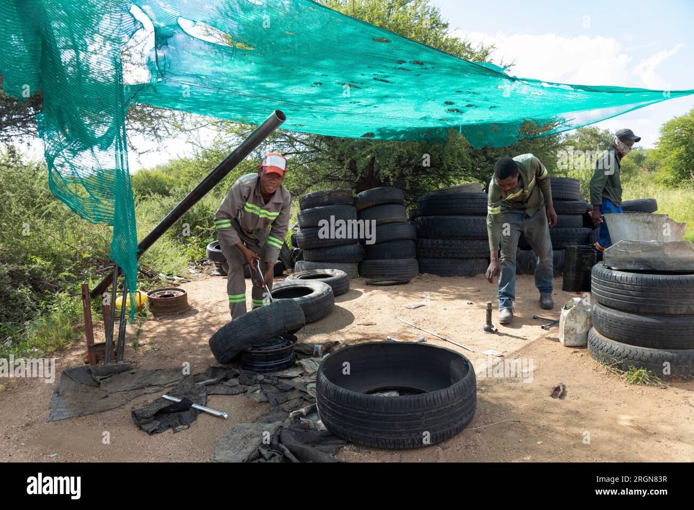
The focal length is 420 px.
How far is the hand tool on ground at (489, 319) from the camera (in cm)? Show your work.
Opposite edges: (490, 301), (490, 333)
Physical span: about 34.0 cm
Span in pixels = 333 - 301 = 32 px
Depth = focal length * physical span / span in pixels = 420 * 34.0 / 32 = 446.2 cm
